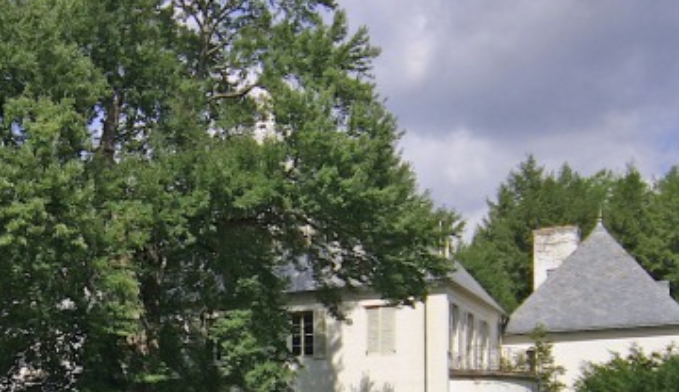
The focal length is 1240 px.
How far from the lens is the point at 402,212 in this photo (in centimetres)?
2666

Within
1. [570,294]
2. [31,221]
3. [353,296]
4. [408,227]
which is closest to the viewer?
[31,221]

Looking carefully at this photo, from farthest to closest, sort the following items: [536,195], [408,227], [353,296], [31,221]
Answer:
[536,195]
[353,296]
[408,227]
[31,221]

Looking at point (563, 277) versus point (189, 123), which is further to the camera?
point (563, 277)

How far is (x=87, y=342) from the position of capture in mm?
26960

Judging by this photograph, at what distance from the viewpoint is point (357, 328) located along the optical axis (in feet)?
116

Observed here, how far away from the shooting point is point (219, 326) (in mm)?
26273

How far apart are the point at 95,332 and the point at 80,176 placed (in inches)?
138

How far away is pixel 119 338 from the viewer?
27053mm

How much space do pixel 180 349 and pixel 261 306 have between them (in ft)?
7.37

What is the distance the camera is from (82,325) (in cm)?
2619

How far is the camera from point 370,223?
26.5 meters

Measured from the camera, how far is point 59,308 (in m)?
25.7

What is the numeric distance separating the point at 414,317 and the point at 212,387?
8.25 metres

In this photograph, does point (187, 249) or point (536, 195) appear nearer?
point (187, 249)

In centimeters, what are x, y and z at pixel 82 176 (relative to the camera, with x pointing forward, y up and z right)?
(2499, 42, -525)

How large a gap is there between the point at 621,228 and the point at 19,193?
1698 inches

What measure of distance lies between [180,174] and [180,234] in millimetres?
1300

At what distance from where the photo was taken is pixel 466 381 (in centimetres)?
3464

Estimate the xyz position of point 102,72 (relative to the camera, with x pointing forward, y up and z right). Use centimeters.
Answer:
(2723, 274, -523)

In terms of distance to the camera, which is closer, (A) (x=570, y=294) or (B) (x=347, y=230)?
(B) (x=347, y=230)

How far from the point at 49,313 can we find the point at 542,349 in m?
18.9

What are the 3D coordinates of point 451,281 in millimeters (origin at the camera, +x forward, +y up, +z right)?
(35201, -2421, 3132)
